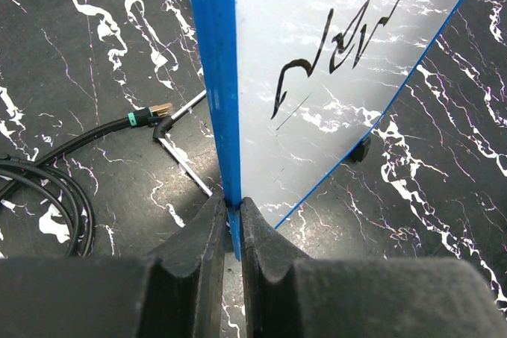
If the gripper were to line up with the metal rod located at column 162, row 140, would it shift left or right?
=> left
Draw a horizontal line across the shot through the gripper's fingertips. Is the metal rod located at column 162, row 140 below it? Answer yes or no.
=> No
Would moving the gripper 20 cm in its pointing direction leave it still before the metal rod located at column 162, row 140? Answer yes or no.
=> No
